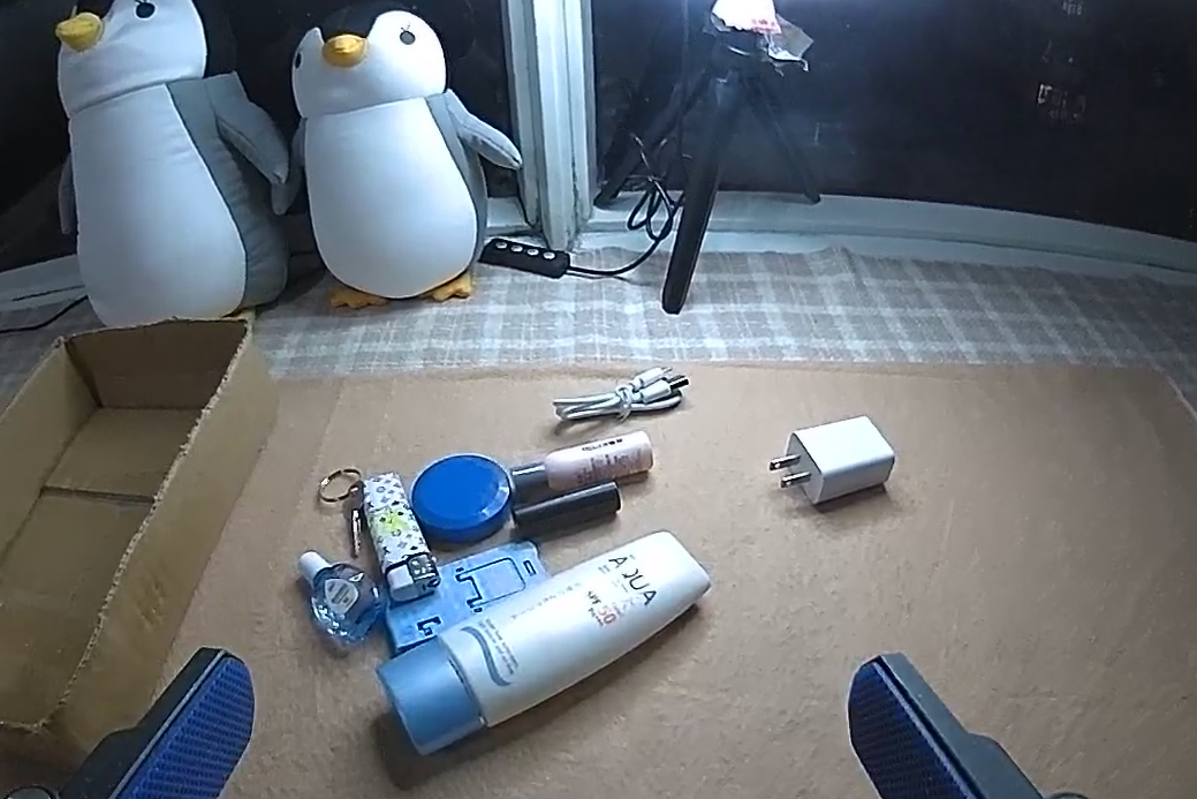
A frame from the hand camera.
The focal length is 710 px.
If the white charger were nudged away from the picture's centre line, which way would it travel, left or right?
right

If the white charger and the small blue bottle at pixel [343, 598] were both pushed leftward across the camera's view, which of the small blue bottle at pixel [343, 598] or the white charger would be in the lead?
the small blue bottle

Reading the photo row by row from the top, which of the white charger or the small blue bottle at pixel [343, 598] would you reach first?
the white charger

